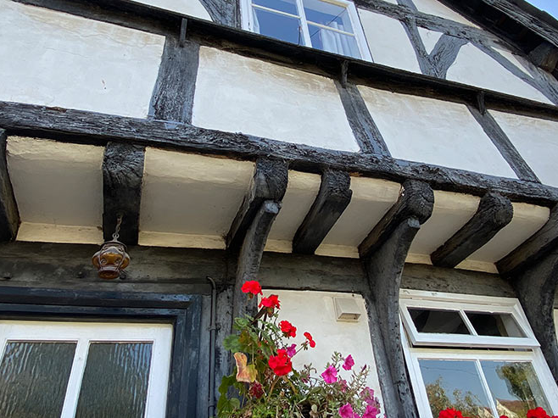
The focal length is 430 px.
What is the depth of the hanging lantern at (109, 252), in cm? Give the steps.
Edges: (123, 217), (92, 264)
Real size ~ 30.0 cm
Size in the image = sqrt((123 - 92)**2 + (264 - 217)**2) = 56 px
Depth = focal length * real size / size in the image = 430 * 30.0 / 56 = 230.4 cm
